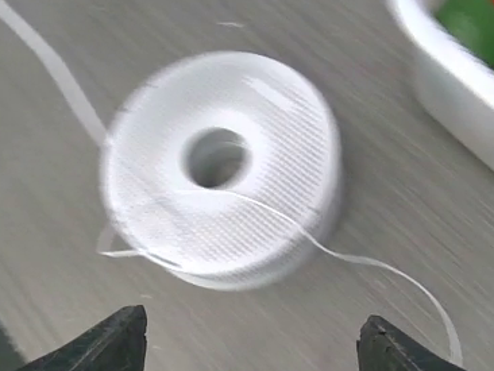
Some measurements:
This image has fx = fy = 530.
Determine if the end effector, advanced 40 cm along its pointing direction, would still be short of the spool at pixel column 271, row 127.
no
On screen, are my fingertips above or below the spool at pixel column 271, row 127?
In the 2D image, the fingertips are below the spool at pixel column 271, row 127.
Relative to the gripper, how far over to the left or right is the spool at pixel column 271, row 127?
Approximately 1.1 cm right.
